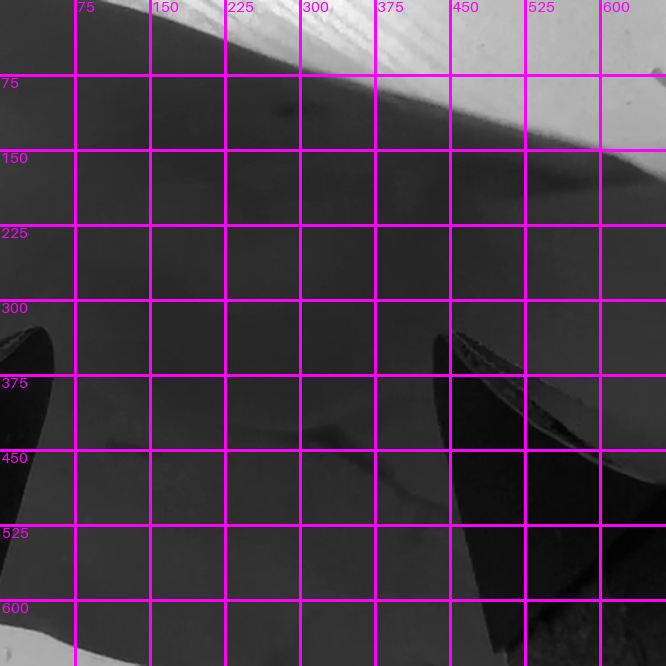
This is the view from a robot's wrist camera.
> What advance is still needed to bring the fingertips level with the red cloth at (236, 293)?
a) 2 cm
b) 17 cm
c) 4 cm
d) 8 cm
c) 4 cm
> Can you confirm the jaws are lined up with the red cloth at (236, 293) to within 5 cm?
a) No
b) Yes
b) Yes
